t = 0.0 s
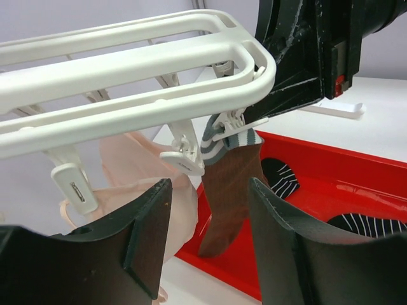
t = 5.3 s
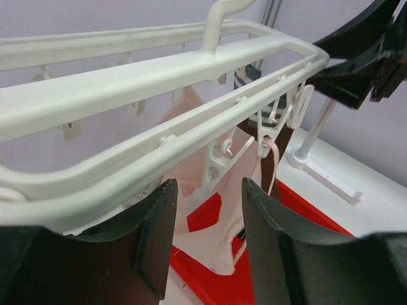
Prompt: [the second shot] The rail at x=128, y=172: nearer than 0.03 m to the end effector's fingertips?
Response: No.

